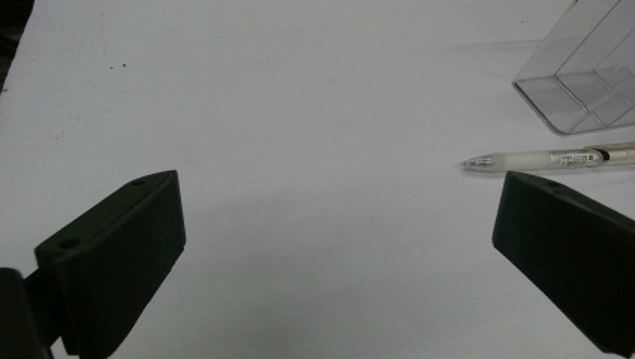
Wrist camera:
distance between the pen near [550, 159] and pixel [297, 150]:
154 mm
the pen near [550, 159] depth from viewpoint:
197 mm
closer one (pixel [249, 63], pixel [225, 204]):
Pixel [225, 204]
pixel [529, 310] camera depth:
155 mm
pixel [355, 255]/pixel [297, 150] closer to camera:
Pixel [355, 255]
